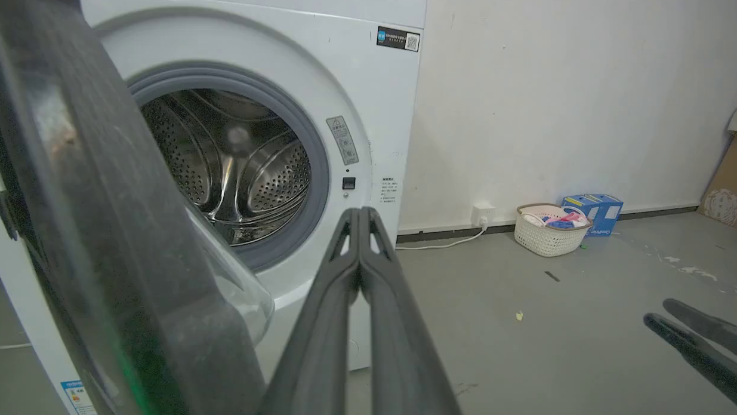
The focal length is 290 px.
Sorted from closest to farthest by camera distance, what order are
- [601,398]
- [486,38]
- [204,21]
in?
[204,21] → [601,398] → [486,38]

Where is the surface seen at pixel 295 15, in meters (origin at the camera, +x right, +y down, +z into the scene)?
(-0.093, -0.243, 0.356)

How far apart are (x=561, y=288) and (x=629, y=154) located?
91.8 centimetres

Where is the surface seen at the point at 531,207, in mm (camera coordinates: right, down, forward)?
(765, 1, 1372)

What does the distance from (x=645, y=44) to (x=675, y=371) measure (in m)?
1.28

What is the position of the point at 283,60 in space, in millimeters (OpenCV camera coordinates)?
(-116, -199, 387)

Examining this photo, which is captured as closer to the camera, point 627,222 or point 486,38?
point 486,38

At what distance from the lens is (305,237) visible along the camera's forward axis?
51.3cm

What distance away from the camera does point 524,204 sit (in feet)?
4.53

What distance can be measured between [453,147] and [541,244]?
57.5 centimetres

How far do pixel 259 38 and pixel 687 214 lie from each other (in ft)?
8.64

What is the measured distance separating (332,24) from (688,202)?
255.6cm

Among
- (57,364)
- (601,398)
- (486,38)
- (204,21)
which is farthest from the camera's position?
(486,38)

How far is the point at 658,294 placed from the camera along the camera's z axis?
105.3 centimetres

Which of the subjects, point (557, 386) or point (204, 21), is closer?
point (204, 21)

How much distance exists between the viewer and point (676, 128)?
1453 millimetres

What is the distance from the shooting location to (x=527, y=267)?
3.825 ft

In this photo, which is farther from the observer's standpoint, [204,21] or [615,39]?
[615,39]

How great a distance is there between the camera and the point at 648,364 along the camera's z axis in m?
0.78

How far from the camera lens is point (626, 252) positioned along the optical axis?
1.31m

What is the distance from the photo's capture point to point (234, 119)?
72.2 centimetres

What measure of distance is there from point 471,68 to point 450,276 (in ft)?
2.48

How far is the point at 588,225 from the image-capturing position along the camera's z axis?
4.085 ft
